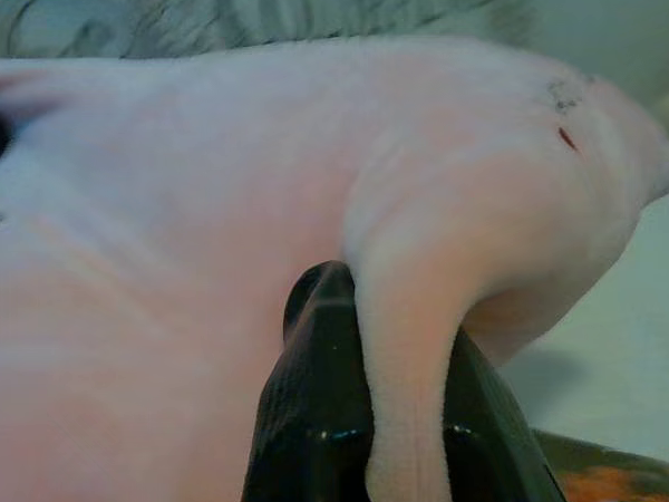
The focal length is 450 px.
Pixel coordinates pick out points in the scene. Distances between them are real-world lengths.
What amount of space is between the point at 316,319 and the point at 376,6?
519 mm

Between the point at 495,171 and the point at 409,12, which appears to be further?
the point at 409,12

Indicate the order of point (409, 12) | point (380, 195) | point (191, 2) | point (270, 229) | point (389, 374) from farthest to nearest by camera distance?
point (409, 12) → point (191, 2) → point (270, 229) → point (380, 195) → point (389, 374)

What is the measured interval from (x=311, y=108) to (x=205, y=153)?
33 mm

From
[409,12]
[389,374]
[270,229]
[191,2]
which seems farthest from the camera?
[409,12]

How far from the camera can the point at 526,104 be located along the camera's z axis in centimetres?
11.9

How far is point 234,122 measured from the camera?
13.2cm

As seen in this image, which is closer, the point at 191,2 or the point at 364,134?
the point at 364,134

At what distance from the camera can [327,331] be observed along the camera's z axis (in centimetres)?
6.3

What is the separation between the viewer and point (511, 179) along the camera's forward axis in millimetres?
95

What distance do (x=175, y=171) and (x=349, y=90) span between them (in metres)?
0.057

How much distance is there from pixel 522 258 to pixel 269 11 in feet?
1.204

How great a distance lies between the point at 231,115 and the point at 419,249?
3.46 inches

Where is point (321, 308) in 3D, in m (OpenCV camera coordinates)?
(-0.002, 0.009, 0.067)

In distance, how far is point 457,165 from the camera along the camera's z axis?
9.5cm

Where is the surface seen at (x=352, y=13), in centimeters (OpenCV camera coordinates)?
(1.9, -24.6, 46.5)

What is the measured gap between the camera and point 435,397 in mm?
58

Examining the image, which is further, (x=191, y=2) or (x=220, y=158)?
(x=191, y=2)

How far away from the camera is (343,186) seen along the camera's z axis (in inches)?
4.60

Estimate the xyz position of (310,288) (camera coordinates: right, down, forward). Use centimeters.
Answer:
(-0.4, 0.7, 7.9)

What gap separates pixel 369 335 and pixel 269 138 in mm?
80

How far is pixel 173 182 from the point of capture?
0.421 ft

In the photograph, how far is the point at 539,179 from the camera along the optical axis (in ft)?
0.321
